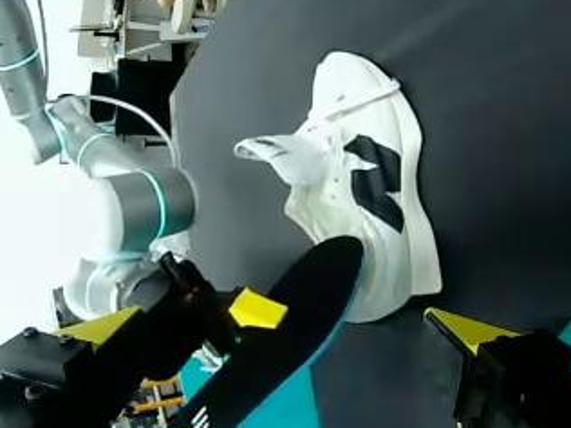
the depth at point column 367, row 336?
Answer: 46.1 centimeters
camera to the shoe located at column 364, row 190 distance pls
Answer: 34.0 centimeters
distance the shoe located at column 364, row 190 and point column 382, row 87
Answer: 11.1 centimeters
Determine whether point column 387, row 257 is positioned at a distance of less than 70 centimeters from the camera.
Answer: yes
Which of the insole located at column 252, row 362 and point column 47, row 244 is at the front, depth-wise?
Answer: the insole located at column 252, row 362
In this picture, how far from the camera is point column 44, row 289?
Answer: 267.6 centimeters
